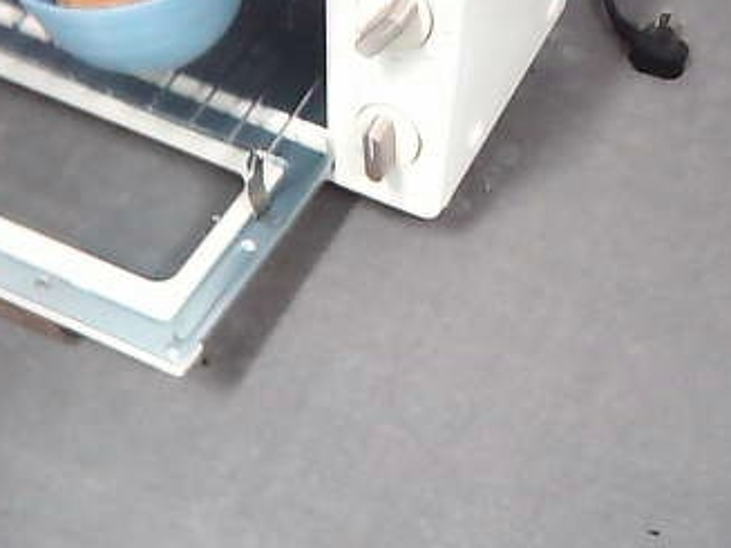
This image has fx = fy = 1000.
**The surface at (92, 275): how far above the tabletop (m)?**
0.043 meters

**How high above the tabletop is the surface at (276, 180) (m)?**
0.044 meters

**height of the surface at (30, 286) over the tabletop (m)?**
0.043 meters

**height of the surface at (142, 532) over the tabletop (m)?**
0.000 meters

